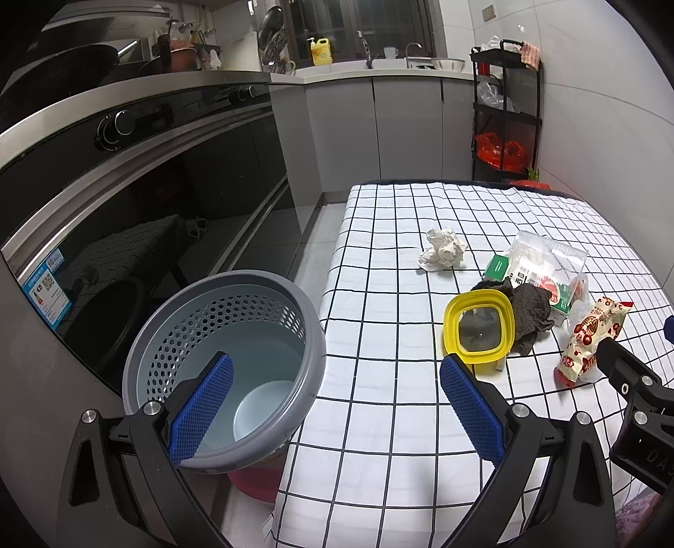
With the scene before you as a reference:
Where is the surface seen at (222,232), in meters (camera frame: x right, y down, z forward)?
(-0.257, -0.112, 0.534)

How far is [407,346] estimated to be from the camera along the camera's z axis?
9.92 inches

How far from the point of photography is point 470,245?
36.3 centimetres

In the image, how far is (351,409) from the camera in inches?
8.23

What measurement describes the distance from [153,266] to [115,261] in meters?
0.08

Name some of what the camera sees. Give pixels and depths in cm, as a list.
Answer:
- grey perforated bin [236, 295]: 36.2 cm

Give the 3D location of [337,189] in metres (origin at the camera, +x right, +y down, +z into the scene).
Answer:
(0.005, -0.549, 1.458)

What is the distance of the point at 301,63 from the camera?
136.9cm

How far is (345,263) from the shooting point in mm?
363

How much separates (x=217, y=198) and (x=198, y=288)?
262 millimetres

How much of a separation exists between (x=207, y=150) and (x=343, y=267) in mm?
395

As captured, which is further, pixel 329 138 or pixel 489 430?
pixel 329 138

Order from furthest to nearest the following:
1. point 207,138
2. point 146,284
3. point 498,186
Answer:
point 498,186, point 207,138, point 146,284

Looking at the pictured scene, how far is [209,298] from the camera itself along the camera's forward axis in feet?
1.16

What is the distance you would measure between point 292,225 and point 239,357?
0.68 m

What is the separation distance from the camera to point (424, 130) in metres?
1.13

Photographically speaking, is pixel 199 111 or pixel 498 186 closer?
pixel 199 111

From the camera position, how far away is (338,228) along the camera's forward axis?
1.29 m
